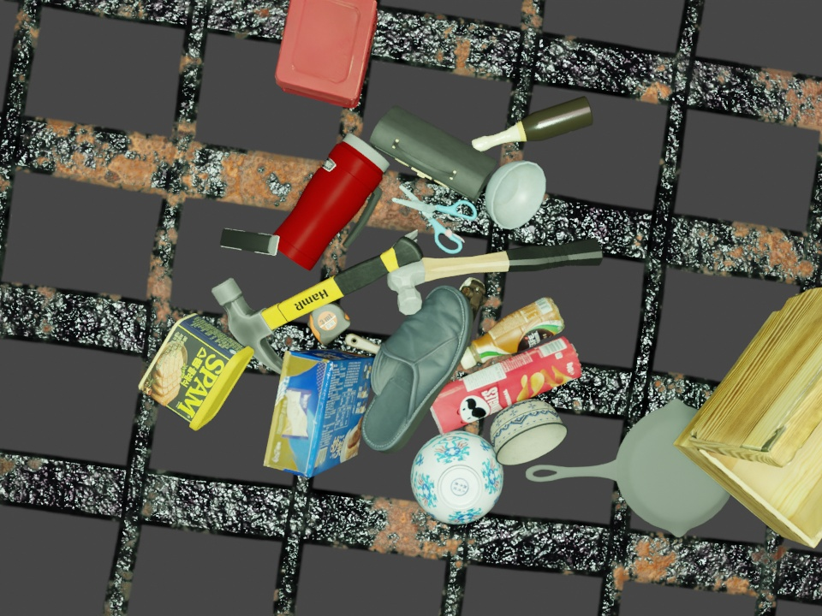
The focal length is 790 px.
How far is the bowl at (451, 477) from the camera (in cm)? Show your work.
Edge pixels: (456, 430), (456, 525)
Physical span parallel to the image plane ≈ 14.2 cm
Apparent span = 525 - 430 = 95 px
Depth = focal length · physical span / apparent span = 790 · 14.2 / 95 = 118.1 cm
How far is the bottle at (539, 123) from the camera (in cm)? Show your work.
Edge pixels: (473, 148), (590, 109)
Physical span parallel to the image plane ≈ 18.9 cm
Apparent span = √((590 - 473)² + (148 - 109)²) = 123 px
Depth = focal length · physical span / apparent span = 790 · 18.9 / 123 = 121.4 cm
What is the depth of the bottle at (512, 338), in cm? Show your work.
Edge pixels: (460, 361), (559, 311)
Physical span parallel to the image plane ≈ 16.8 cm
Apparent span = √((559 - 460)² + (361 - 311)²) = 111 px
Depth = focal length · physical span / apparent span = 790 · 16.8 / 111 = 119.6 cm
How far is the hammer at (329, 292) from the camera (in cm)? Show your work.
Edge pixels: (219, 304), (422, 254)
Physical span parallel to the image plane ≈ 30.0 cm
Apparent span = √((422 - 219)² + (304 - 254)²) = 209 px
Depth = focal length · physical span / apparent span = 790 · 30.0 / 209 = 113.4 cm
